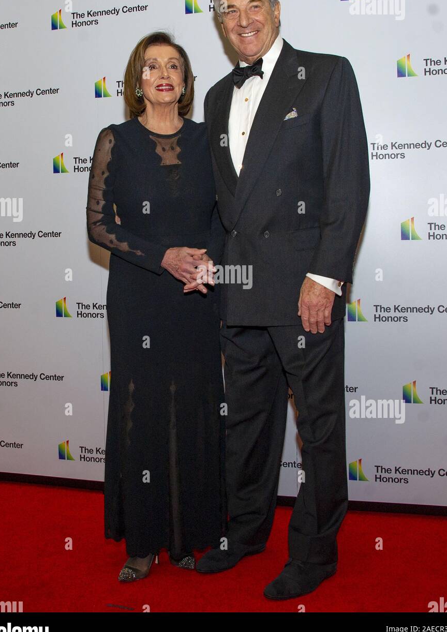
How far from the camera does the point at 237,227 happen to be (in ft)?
7.34

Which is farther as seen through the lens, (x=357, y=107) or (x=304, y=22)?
(x=304, y=22)

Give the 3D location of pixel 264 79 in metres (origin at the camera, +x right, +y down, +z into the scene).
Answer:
(0.15, -0.85, 2.26)

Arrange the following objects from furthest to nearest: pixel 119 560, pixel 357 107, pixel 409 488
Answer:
pixel 409 488, pixel 119 560, pixel 357 107

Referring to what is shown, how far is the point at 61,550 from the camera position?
2.66m

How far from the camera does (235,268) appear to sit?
226 centimetres

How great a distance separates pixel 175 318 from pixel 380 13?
5.70 feet

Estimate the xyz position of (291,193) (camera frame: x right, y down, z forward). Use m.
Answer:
(0.23, -0.42, 2.14)

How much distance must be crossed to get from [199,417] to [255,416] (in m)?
0.21

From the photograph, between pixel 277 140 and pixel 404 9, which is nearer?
pixel 277 140

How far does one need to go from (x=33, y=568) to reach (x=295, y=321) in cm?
141

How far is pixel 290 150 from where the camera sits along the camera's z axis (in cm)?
213

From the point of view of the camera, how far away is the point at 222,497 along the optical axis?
8.17ft

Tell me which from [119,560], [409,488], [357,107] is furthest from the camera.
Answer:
[409,488]

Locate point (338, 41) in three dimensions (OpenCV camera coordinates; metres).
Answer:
(0.54, -1.29, 2.94)

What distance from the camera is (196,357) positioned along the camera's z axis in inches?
93.3

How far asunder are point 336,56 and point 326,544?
5.60ft

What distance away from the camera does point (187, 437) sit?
2378mm

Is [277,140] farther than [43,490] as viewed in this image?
No

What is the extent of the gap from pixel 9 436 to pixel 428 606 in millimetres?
2425

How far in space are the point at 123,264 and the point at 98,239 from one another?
131 mm

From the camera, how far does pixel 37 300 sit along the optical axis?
11.5 ft

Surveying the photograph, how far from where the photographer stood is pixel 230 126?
2318 mm
